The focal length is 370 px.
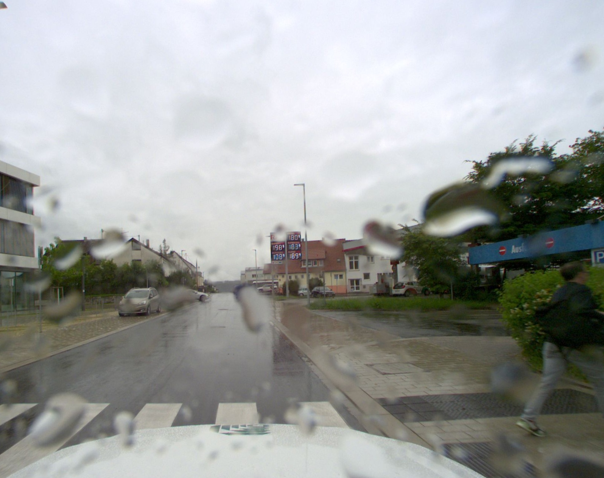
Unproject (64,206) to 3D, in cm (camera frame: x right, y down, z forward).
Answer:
(-552, -78, 783)

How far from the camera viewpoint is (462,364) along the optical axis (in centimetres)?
685

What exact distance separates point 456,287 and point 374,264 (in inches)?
1604

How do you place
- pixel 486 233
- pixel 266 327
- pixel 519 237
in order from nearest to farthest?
1. pixel 519 237
2. pixel 486 233
3. pixel 266 327

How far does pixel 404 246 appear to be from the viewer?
25542mm

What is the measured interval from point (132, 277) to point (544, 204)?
44.1m

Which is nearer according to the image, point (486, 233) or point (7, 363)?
point (7, 363)

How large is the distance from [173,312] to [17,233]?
15.5 metres

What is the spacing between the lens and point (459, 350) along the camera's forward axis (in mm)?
8116

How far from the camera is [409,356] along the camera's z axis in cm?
759

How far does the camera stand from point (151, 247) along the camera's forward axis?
5584cm

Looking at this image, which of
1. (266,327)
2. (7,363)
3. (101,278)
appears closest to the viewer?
(7,363)

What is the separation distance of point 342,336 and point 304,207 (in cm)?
1567

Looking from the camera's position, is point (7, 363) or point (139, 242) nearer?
point (7, 363)

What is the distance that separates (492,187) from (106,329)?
2378 centimetres

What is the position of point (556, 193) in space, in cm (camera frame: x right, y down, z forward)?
(1449, -236, 2521)

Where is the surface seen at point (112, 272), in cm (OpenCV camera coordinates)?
(-2793, 468, 4977)

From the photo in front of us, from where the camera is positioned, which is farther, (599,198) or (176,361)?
(599,198)

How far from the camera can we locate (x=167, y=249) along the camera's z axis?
7324 cm

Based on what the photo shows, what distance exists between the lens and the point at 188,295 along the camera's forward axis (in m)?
43.0

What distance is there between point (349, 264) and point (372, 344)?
56.9 meters

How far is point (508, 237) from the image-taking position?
25.3 m

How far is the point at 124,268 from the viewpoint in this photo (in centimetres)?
5006
